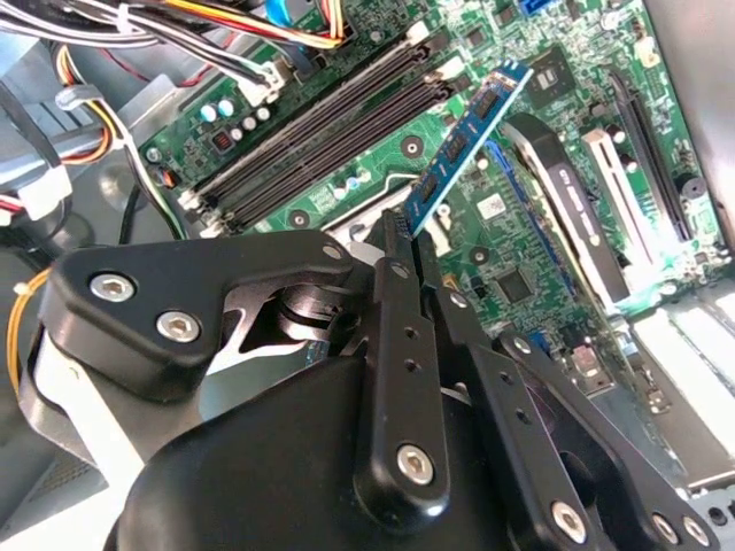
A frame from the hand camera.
<question>What's the depth to the point at x=116, y=249?</question>
<answer>8.1 cm</answer>
<question>What distance is the point at x=69, y=294 from the camera at?</question>
<answer>6.8 cm</answer>
<question>Distance from camera to the point at x=531, y=32: does it exceed 10 cm?</question>
<answer>yes</answer>
<question>Tell me how far into the scene the point at x=587, y=226 sits, measured from the camera.</question>
<answer>17.9 cm</answer>
